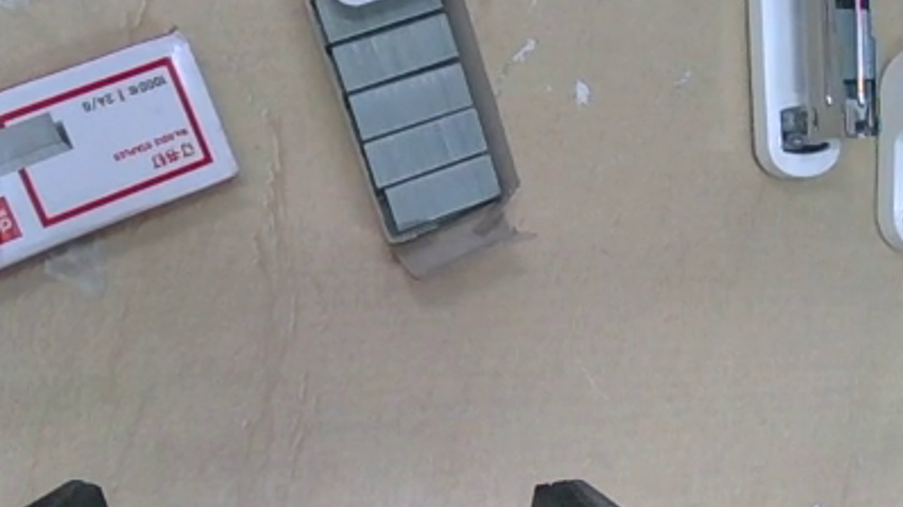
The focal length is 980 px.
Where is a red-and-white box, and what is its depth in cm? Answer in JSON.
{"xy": [69, 155], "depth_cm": 22.4}
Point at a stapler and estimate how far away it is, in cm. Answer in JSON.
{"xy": [815, 3], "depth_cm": 28.7}
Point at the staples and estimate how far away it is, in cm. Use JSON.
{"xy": [410, 107], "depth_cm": 26.1}
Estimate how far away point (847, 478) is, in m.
0.333
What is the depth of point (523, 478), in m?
0.289
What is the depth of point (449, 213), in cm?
26.8
